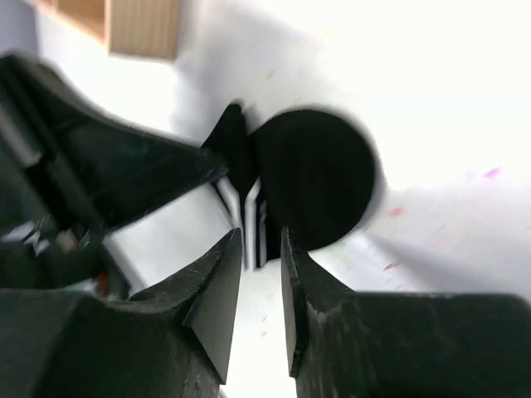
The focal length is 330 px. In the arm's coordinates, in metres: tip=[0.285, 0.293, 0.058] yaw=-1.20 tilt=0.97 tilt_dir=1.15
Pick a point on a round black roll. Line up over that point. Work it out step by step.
Round black roll: pixel (314, 177)
Where the gripper would land: (317, 218)
Error right in the picture ≈ -0.002 m
Error up in the picture ≈ 0.022 m
Picture right, in the arm's axes = (cos(yaw), sin(yaw)) = (cos(-1.20), sin(-1.20)) = (0.362, -0.932)
Picture up, in the arm's axes = (-sin(yaw), cos(yaw)) = (0.932, 0.362)
Move = error right × picture right + error up × picture up = -0.002 × (0.362, -0.932) + 0.022 × (0.932, 0.362) = (0.020, 0.010) m
Target = tip + move = (0.285, 0.293) + (0.020, 0.010) = (0.305, 0.303) m
Distance to move = √(0.020² + 0.010²) = 0.022 m
Lined up to begin with (within 0.02 m)? 0.022 ≥ 0.02, so no
